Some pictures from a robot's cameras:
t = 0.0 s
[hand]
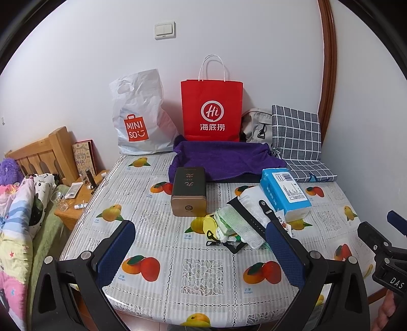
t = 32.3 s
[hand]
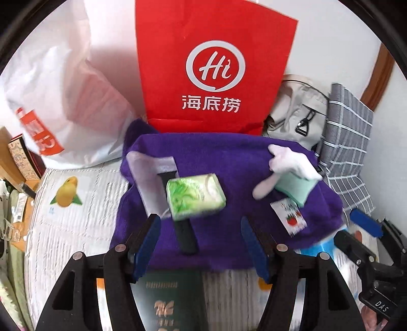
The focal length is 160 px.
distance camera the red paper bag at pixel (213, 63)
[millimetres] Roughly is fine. 177mm
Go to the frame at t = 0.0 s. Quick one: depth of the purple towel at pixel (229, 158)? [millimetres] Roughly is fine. 574mm
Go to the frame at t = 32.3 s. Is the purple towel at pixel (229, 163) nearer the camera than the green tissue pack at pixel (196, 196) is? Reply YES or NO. NO
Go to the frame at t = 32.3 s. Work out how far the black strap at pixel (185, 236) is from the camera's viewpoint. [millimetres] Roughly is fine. 201mm
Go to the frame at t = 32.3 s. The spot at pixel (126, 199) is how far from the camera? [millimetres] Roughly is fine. 185mm
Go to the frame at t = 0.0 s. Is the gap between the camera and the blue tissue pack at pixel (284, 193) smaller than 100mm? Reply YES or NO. NO
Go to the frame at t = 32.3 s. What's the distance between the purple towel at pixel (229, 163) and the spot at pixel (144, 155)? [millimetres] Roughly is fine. 148mm
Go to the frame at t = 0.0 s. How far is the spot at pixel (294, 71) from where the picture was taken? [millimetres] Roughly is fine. 519mm
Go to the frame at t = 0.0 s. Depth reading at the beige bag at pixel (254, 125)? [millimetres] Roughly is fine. 596mm
